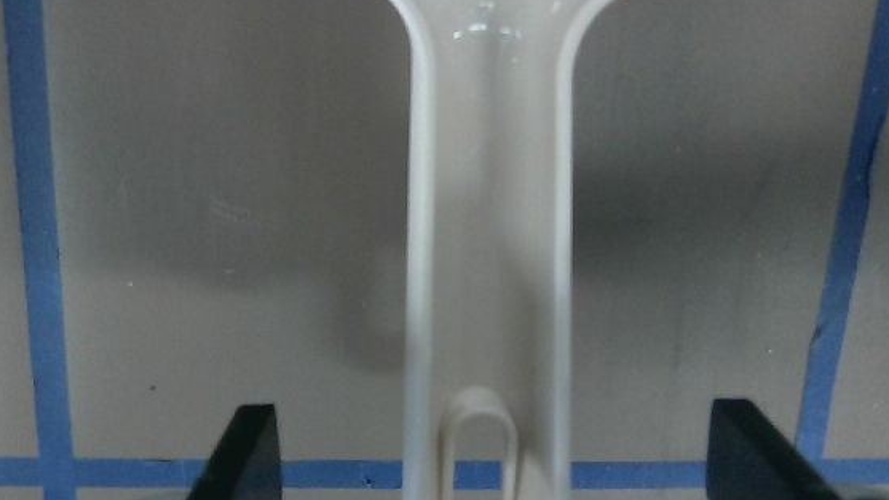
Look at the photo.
The long handle at pixel (487, 331) lies ahead of the gripper tips, along the gripper axis, by 3 cm.
